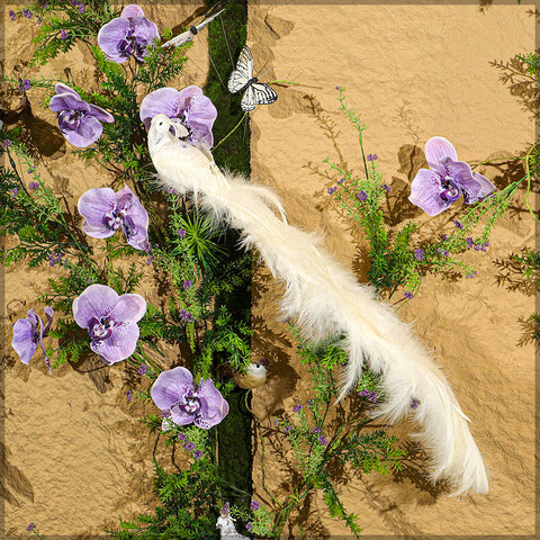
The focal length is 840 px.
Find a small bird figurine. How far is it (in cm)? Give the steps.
Location: (252, 375)
Endpoints: (236, 385), (268, 361)
Apparent size = √((268 - 236)² + (385 - 361)²) = 40 px
True size ≈ 4.8 cm
Depth = focal length · true size / apparent size = 840 · 4.8 / 40 = 100.8 cm
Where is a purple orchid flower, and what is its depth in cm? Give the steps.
Location: (109, 321)
Endpoints: (91, 285), (127, 357)
Apparent size = √((127 - 91)² + (357 - 285)²) = 80 px
True size ≈ 9.3 cm
Depth = focal length · true size / apparent size = 840 · 9.3 / 80 = 97.7 cm
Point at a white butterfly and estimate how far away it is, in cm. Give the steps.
Location: (250, 83)
Endpoints: (240, 53), (259, 104)
Apparent size = √((259 - 240)² + (104 - 53)²) = 54 px
True size ≈ 6.8 cm
Depth = focal length · true size / apparent size = 840 · 6.8 / 54 = 105.8 cm
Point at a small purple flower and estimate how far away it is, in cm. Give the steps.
Location: (446, 179)
Endpoints: (416, 176), (495, 188)
Apparent size = √((495 - 416)² + (188 - 176)²) = 80 px
True size ≈ 9.5 cm
Depth = focal length · true size / apparent size = 840 · 9.5 / 80 = 99.8 cm
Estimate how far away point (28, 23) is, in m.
1.091
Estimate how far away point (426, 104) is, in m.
1.068
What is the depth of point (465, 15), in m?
1.074
